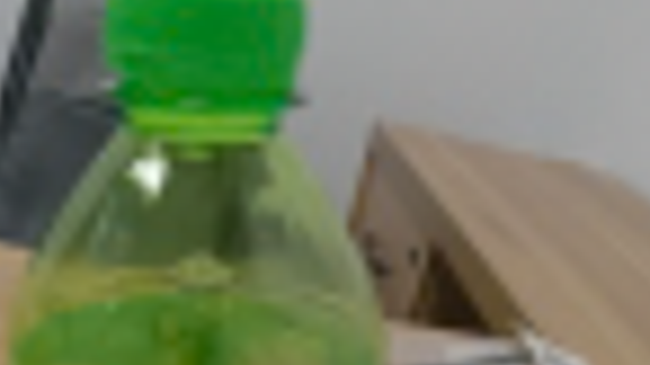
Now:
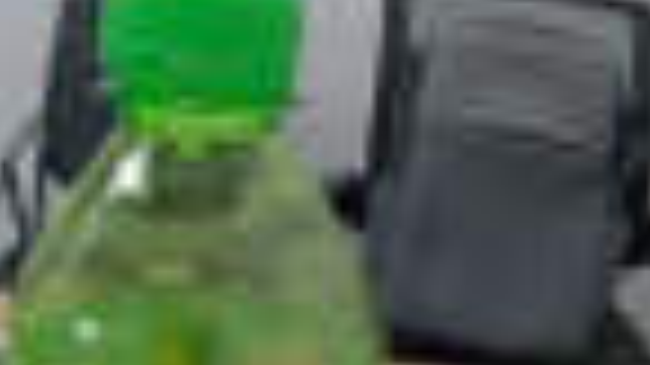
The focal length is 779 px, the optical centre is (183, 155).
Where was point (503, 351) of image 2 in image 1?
hidden
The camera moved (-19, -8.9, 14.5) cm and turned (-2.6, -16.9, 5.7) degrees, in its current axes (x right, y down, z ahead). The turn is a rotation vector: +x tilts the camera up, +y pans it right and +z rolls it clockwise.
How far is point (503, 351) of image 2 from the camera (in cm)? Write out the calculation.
Match in image 1: hidden, so can't triangulate
Depth by eye ~ 87.3 cm
